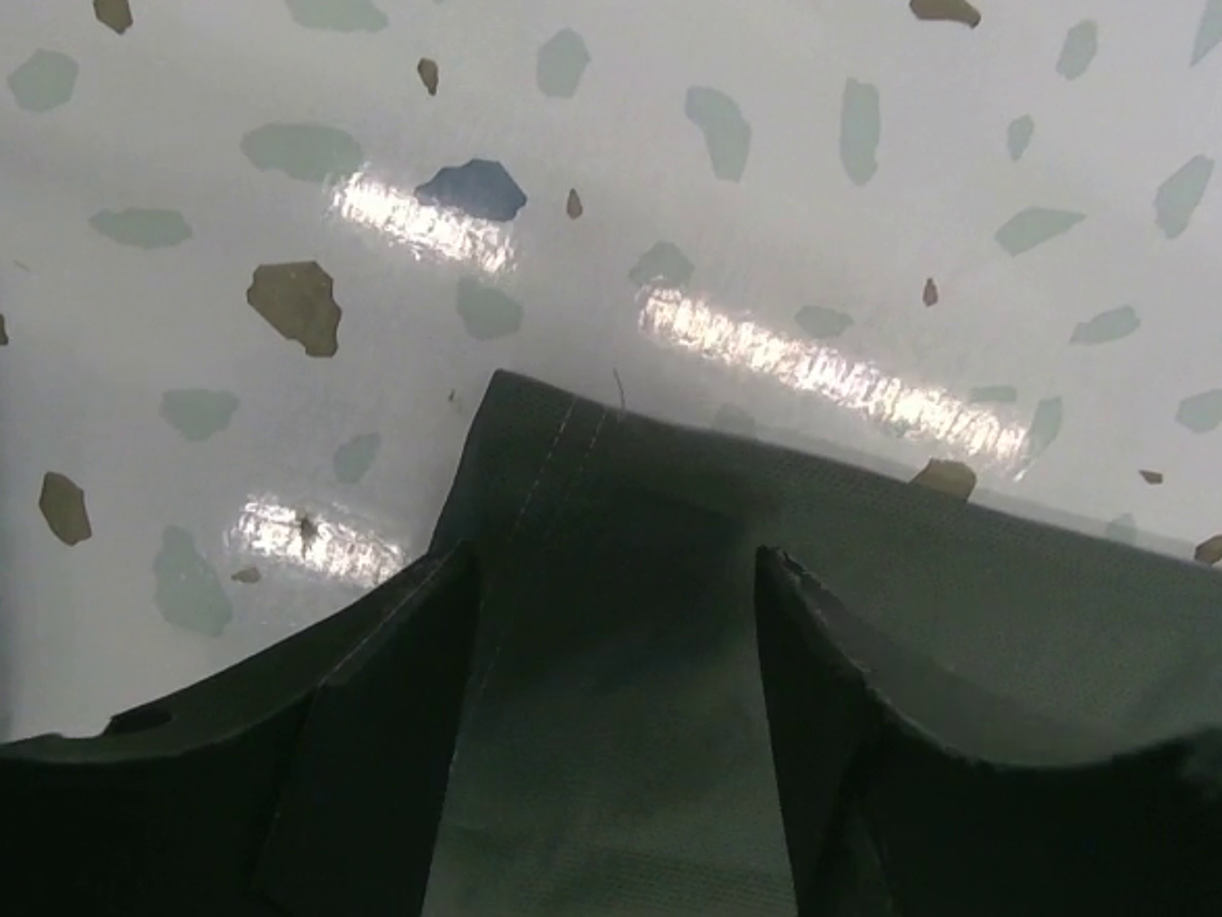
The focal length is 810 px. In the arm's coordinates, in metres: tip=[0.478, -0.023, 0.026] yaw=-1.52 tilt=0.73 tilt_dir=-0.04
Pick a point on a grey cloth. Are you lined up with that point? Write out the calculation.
Grey cloth: at (612, 795)
Spot straight below the gripper: (612, 547)
Gap right in the picture ≈ -0.001 m
Gap up in the picture ≈ -0.053 m
Picture right, in the arm's axes = (cos(yaw), sin(yaw)) = (cos(-1.52), sin(-1.52)) = (0.051, -0.999)
Picture up, in the arm's axes = (-sin(yaw), cos(yaw)) = (0.999, 0.051)
Move = gap right × picture right + gap up × picture up = -0.001 × (0.051, -0.999) + (-0.053) × (0.999, 0.051) = (-0.053, -0.002) m
New position = tip + move = (0.478, -0.023) + (-0.053, -0.002) = (0.425, -0.025) m
Distance to move = √((-0.053)² + (-0.002)²) = 0.053 m
Lined up (within 0.02 m)? 0.053 ≥ 0.02, so no
